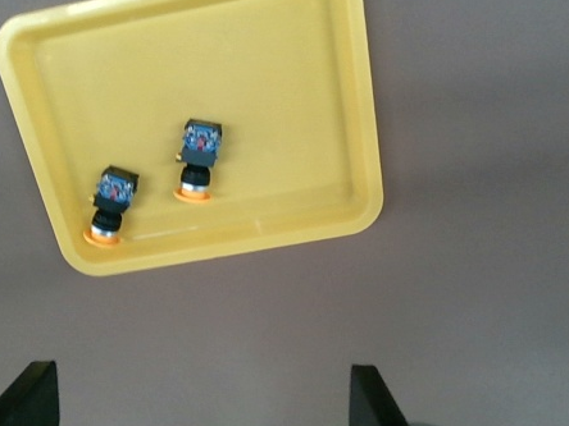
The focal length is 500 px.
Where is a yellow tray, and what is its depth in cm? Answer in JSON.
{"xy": [267, 53], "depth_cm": 47.2}
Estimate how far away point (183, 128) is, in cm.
49.8
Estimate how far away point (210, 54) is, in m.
0.473
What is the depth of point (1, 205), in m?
0.528
